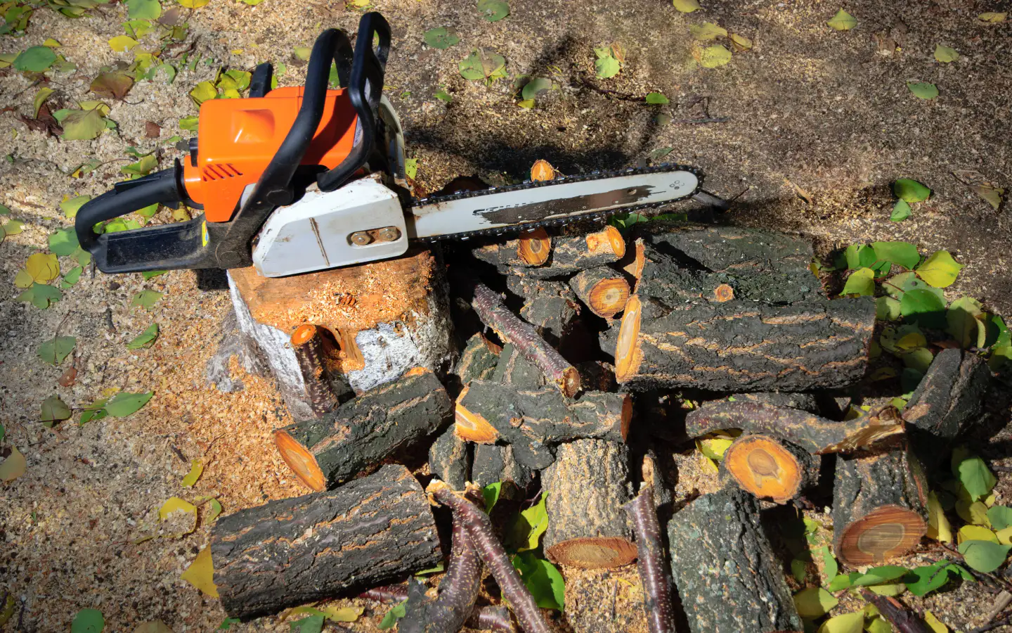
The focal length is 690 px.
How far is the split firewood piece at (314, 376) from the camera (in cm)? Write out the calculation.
Edge pixels: (301, 325), (327, 412)
Physical size ≈ 34.1 cm
Size in pixels = √((327 - 301)² + (412 - 325)²) = 91 px
Depth = focal length × physical size / size in pixels = 690 × 34.1 / 91 = 258.6 cm
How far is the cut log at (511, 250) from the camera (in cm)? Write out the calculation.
Edge pixels: (474, 256), (547, 232)
Physical size ≈ 33.1 cm
Size in pixels = √((547 - 474)² + (256 - 232)²) = 77 px
Depth = focal length × physical size / size in pixels = 690 × 33.1 / 77 = 296.6 cm
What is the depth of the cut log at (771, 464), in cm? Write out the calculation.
Edge pixels: (724, 451), (816, 483)
Physical size ≈ 34.2 cm
Size in pixels = √((816 - 724)² + (483 - 451)²) = 97 px
Depth = focal length × physical size / size in pixels = 690 × 34.2 / 97 = 243.3 cm
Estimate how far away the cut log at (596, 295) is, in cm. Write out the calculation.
Edge pixels: (584, 269), (623, 310)
Physical size ≈ 23.1 cm
Size in pixels = √((623 - 584)² + (310 - 269)²) = 57 px
Depth = focal length × physical size / size in pixels = 690 × 23.1 / 57 = 279.6 cm
